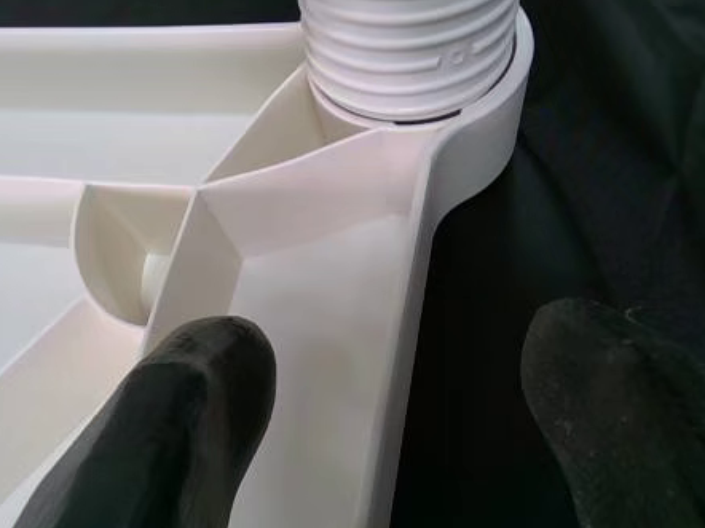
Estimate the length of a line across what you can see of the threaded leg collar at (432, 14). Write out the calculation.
Physical size ≈ 5.0 cm
Edge pixels: (302, 14), (517, 14)
Apparent size = 517 − 302 = 215 px
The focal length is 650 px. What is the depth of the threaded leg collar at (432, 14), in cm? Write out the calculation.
Depth = focal length × physical size ÷ apparent size = 650 × 5.0 ÷ 215 = 15.1 cm
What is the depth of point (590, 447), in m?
0.082
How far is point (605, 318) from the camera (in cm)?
8.6
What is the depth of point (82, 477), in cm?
6.0
